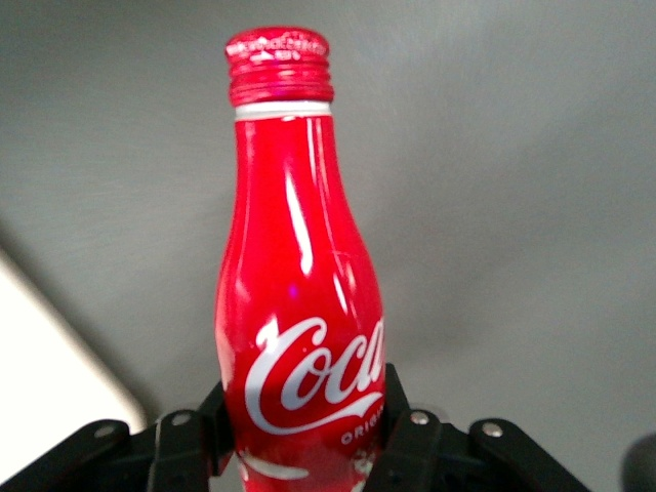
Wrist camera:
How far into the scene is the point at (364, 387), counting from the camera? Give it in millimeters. 108
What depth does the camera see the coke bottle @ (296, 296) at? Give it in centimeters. 9.5
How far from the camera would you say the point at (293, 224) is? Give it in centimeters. 9.6
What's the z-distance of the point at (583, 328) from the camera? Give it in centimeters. 28.6
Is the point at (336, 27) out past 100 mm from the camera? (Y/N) Y
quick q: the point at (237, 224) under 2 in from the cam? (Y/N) N
